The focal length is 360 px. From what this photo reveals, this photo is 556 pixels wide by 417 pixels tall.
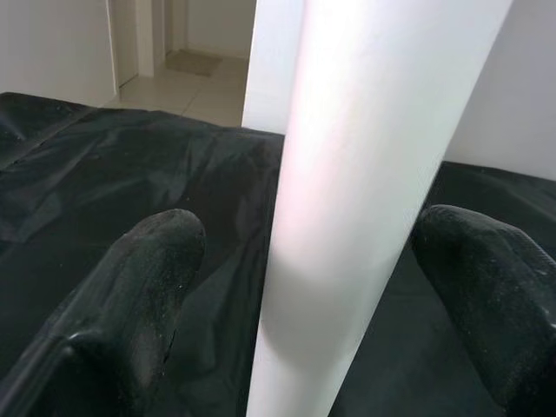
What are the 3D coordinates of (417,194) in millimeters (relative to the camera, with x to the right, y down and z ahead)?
(28, -3, 72)

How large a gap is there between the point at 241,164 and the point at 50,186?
199 millimetres

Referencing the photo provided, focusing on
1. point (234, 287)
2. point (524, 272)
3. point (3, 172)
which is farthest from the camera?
point (3, 172)

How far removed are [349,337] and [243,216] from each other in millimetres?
246

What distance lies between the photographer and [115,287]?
6.1 cm

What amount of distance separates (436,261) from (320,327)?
34 mm

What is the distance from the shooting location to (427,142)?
6.7cm

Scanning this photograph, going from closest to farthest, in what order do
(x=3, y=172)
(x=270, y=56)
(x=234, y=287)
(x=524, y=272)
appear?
(x=524, y=272), (x=234, y=287), (x=3, y=172), (x=270, y=56)

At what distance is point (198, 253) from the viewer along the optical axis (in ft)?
0.313

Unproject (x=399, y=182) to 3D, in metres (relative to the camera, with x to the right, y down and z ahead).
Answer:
(0.023, -0.005, 0.070)

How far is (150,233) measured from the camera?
0.076 m

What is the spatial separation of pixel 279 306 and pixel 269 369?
0.095ft

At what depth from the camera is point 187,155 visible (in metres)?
0.422

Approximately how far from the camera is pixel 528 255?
0.215 ft

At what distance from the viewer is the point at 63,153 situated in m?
0.405

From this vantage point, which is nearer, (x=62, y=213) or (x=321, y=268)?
(x=321, y=268)

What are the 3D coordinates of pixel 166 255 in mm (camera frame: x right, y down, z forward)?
(-24, 10, 73)

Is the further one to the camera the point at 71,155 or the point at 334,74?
the point at 71,155

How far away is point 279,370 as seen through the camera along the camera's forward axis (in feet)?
0.347

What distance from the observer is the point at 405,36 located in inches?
2.24

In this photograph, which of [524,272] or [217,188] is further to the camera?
[217,188]

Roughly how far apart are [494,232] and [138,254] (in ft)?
0.237

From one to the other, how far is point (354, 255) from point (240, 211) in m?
0.267
